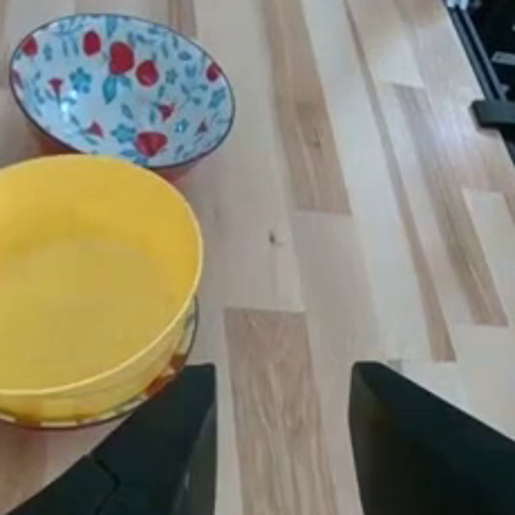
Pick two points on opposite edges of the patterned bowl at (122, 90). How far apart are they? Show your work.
Physical size: about 12.2 cm
Opposite edges: (12, 65), (234, 117)
Size in pixels = sqrt((234 - 12)^2 + (117 - 65)^2) = 228 px
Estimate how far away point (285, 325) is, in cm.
39.2
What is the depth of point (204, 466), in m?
0.085
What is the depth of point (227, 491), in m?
0.329
